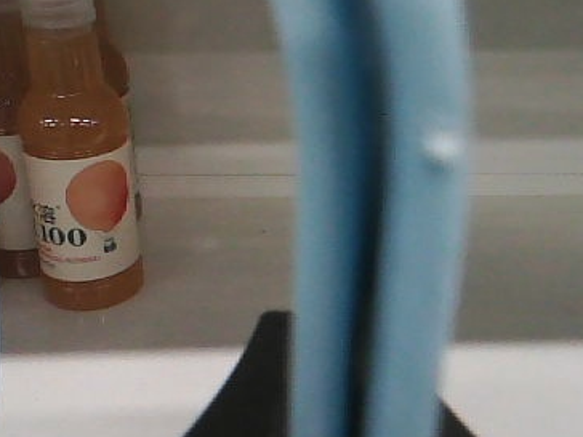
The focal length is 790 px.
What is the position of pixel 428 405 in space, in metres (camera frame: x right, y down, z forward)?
(0.016, 0.022, 0.093)

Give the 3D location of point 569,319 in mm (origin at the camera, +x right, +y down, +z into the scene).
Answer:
(177, 65, 506)

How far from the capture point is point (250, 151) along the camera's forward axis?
65.5 cm

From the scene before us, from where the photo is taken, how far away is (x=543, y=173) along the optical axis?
0.65 meters

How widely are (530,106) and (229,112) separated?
0.24 metres

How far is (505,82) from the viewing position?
2.022 ft

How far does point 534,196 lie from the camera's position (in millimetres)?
656

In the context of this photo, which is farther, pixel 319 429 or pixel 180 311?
pixel 180 311

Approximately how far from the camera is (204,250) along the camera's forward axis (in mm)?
583

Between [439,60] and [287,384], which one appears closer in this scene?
[439,60]

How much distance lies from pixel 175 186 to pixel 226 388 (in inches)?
22.62

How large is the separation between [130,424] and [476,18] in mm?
382

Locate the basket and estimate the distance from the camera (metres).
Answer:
[373,199], 0.066 metres

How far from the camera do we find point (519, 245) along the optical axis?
1.934ft

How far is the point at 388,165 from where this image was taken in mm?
65

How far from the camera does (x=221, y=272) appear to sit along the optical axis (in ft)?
1.83

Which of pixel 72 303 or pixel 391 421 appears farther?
pixel 72 303
